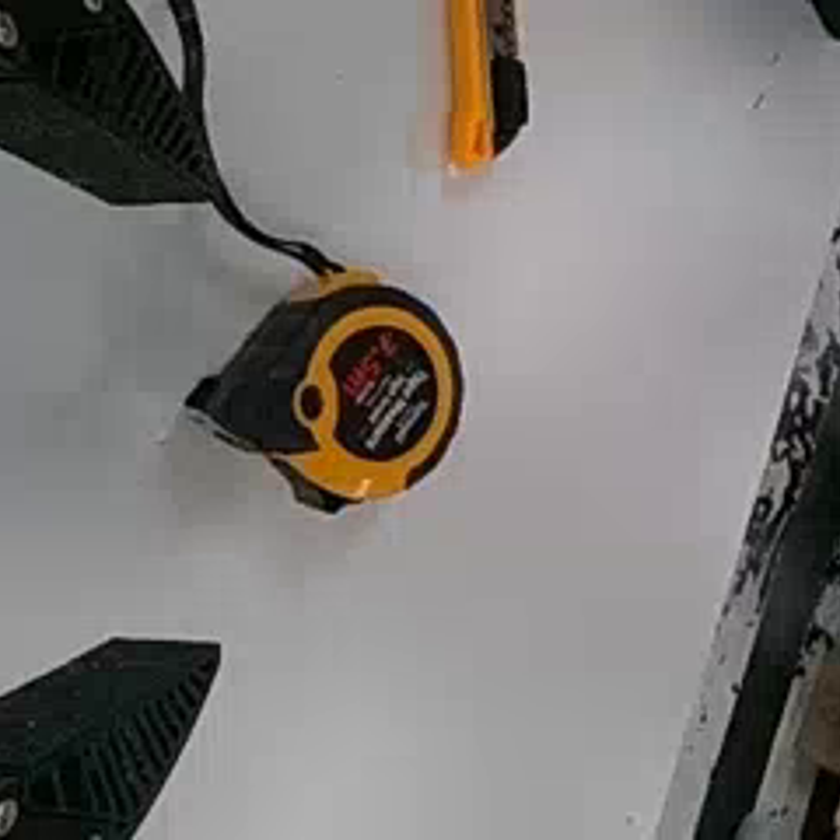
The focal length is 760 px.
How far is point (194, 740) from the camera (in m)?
0.267
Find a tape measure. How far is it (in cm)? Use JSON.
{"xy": [334, 393], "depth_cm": 24.6}
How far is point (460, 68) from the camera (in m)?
0.311
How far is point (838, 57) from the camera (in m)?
0.551
